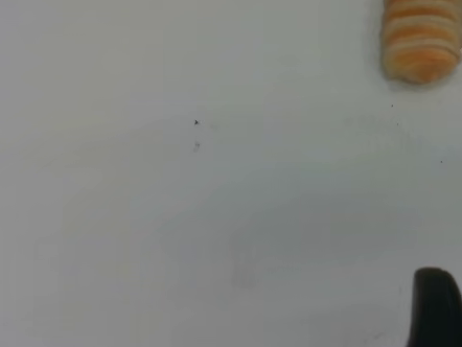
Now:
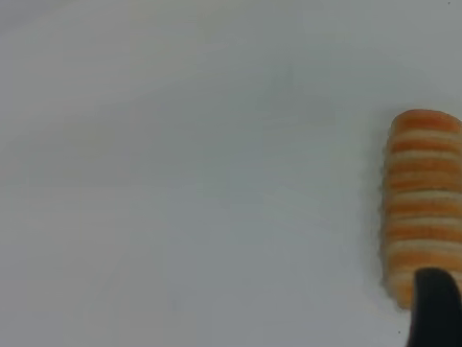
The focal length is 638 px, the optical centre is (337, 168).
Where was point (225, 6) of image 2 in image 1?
out of view
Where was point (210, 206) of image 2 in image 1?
[232, 5]
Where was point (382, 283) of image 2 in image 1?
[379, 67]
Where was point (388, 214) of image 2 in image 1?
[388, 5]
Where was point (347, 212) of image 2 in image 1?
[353, 16]
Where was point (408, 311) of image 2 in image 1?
[401, 91]
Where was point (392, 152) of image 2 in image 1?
out of view
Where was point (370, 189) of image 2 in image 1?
[375, 0]
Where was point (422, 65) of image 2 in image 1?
out of view
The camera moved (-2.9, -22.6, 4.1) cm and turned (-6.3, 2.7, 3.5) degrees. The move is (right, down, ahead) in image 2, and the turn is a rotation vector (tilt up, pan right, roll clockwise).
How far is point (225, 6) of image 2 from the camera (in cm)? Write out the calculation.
In image 1: out of view, so can't triangulate
Depth by eye ~ 56.0 cm
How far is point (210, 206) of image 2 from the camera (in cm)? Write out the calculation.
In image 1: (232, 5)
Lens distortion: small
Corrected for the turn = (232, 5) rotated by (6.3, -2.7, -3.5) degrees = (184, -66)
Parallax in y = -66 - 206 = -272 px
Pixels from centre = -66 - 168 = -234 px
Depth = (focal length * move down - pixels from centre * move ahead) / parallax = (638 * (-22.6) - (-234) * 4.1) / (-272) = (-14418.8 - (-959.4)) / (-272) = -13459.4 / (-272) = 49.5 cm
